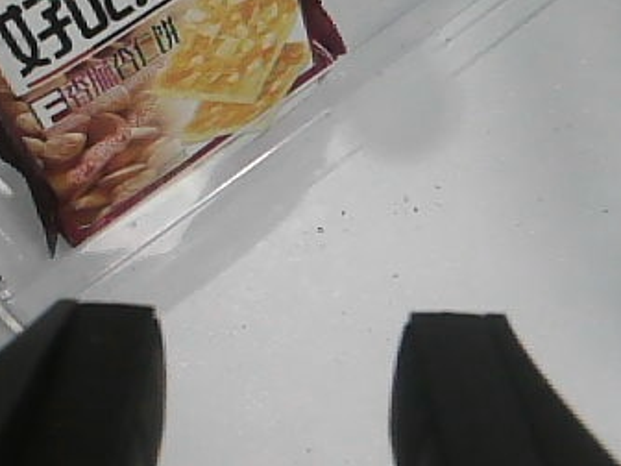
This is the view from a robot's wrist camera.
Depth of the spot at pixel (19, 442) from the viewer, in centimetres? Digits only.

8.9

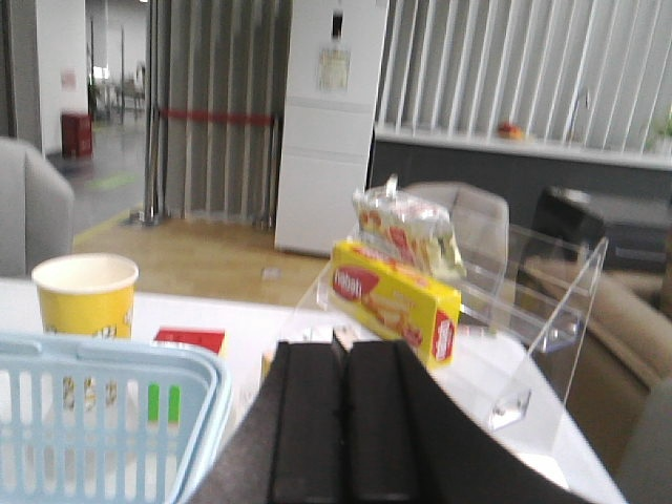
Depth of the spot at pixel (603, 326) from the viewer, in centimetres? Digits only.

133.2

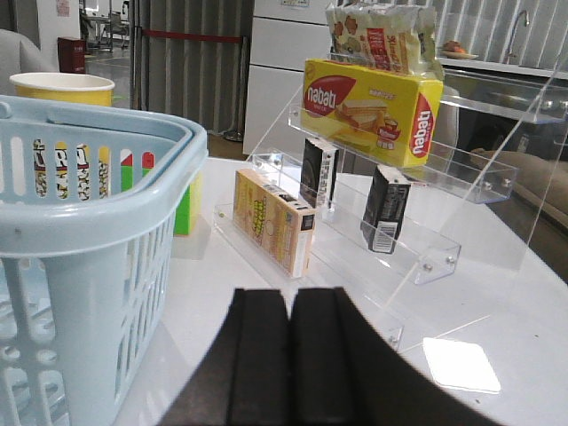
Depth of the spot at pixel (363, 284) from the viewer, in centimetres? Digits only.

51.7

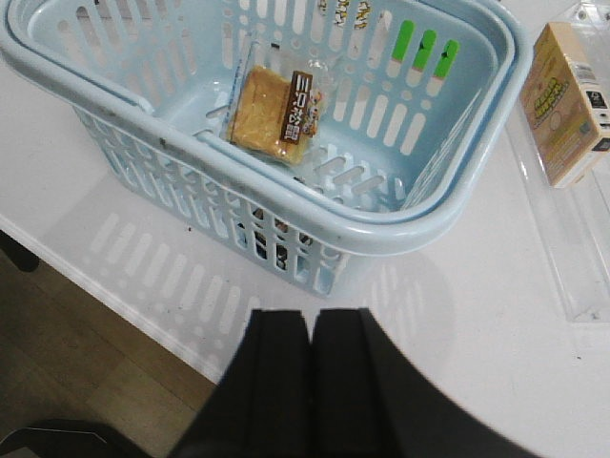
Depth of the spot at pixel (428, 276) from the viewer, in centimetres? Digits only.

43.0

